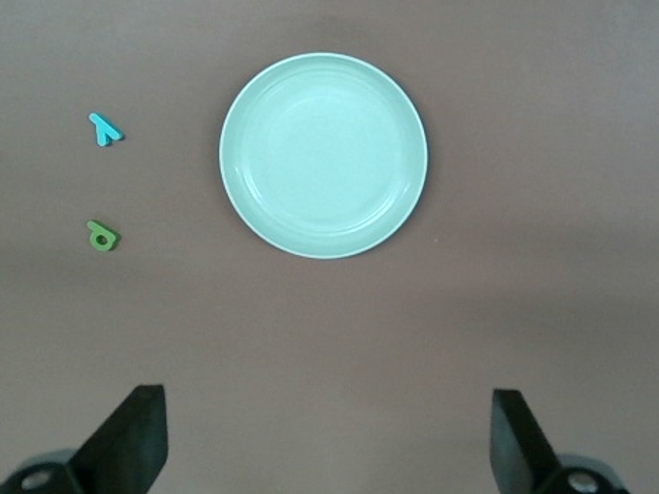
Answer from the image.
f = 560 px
(1) In this picture, the green plate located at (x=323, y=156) is left of the gripper or right?
Solution: left
(2) How far in front of the tool tip does the green plate sit along the gripper's pointing direction, ignoring sideways offset?
Solution: 39.6 cm
